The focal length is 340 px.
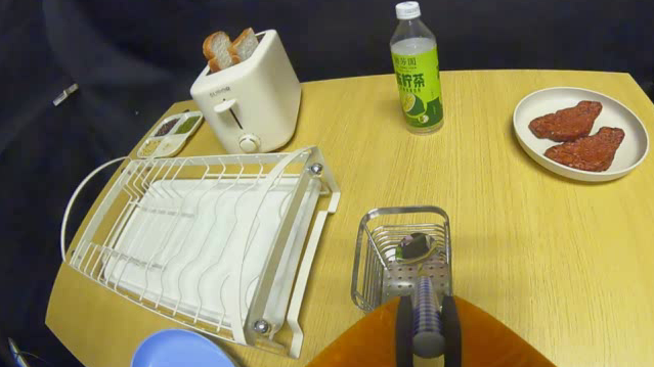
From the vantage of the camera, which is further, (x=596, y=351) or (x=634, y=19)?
(x=634, y=19)

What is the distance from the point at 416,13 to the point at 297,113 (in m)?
0.299

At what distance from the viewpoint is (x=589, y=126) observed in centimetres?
35.5

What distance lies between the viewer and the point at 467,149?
41.7 centimetres

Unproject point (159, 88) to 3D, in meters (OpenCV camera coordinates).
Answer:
(-0.540, -0.310, 0.900)

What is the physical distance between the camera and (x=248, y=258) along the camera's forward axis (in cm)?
39.2

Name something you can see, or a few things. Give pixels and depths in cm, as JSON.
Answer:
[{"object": "green-labelled bottle", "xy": [416, 71], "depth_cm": 38.6}, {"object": "wooden table", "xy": [586, 249], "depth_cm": 26.0}, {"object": "small tray", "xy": [171, 134], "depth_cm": 69.5}, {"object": "cream toaster", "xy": [249, 91], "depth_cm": 45.6}, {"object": "white plate", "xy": [581, 134], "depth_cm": 35.3}, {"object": "white dish rack", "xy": [208, 239], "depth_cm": 43.4}]

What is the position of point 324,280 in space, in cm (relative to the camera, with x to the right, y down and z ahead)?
(-0.7, 11.7, 34.6)

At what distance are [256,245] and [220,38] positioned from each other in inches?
15.20

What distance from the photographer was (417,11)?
0.344 metres

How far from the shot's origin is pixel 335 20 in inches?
25.00

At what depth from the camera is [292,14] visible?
642 mm

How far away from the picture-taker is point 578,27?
494 mm

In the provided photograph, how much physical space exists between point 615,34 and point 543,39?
19.4 cm

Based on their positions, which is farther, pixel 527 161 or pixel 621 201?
pixel 527 161

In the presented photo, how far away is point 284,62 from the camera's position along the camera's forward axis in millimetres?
568

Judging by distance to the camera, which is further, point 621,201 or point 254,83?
point 254,83

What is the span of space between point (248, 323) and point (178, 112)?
73.5 centimetres
